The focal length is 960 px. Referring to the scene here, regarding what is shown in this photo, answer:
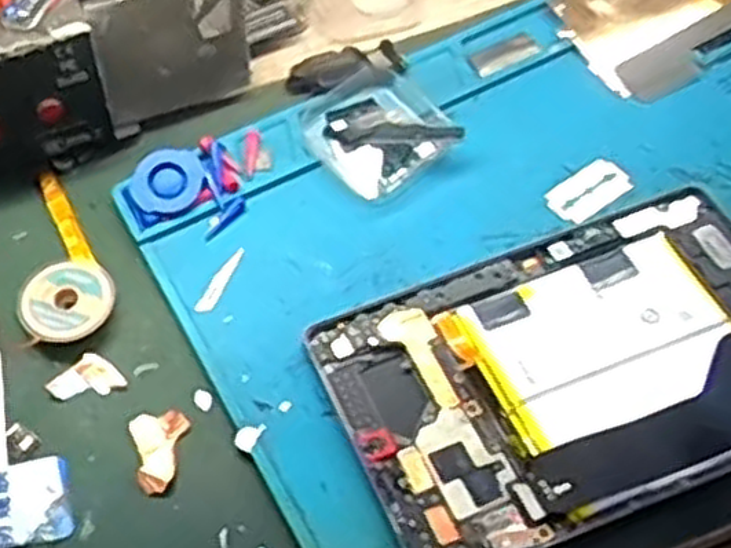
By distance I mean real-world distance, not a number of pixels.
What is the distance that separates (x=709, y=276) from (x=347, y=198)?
16.8 cm

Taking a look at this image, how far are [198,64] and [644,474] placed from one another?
294 mm

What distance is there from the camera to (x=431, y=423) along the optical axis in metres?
0.41

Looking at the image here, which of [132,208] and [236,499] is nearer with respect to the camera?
[236,499]

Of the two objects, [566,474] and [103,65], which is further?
[103,65]

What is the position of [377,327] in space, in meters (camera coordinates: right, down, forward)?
(0.005, 0.024, 0.439)

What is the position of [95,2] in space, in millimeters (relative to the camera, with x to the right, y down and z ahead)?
(-128, -130, 443)

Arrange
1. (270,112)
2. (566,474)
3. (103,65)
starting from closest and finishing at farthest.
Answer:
(566,474), (103,65), (270,112)

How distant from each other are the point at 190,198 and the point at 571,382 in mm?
199

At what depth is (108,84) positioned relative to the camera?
47.4 cm

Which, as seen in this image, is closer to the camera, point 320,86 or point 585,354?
point 585,354

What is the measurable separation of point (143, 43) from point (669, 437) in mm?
299

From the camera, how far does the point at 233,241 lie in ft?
1.54

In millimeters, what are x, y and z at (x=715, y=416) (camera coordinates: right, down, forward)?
(139, 57, 414)

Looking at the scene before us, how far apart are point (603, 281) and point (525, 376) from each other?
6.3 centimetres

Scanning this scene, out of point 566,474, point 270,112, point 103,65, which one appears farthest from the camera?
point 270,112

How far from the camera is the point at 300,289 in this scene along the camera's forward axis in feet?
1.49

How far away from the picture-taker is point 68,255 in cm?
46.5

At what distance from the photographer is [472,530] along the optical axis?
1.277 ft

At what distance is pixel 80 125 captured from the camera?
18.83 inches

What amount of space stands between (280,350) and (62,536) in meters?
0.12

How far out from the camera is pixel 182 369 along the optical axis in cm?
43.3

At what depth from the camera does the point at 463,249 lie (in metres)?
0.47
